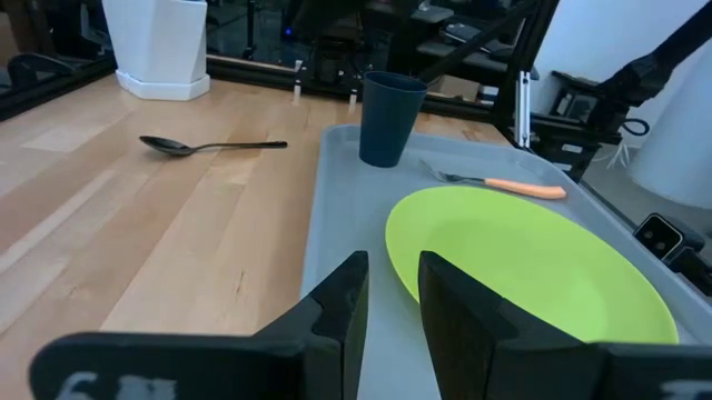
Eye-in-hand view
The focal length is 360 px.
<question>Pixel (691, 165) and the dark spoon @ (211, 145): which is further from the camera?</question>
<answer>pixel (691, 165)</answer>
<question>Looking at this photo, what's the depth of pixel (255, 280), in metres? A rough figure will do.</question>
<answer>0.28</answer>
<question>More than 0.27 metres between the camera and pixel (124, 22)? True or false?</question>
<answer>True</answer>
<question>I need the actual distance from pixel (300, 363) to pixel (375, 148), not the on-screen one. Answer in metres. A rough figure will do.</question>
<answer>0.45</answer>
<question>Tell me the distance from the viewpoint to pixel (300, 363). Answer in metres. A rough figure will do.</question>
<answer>0.04</answer>
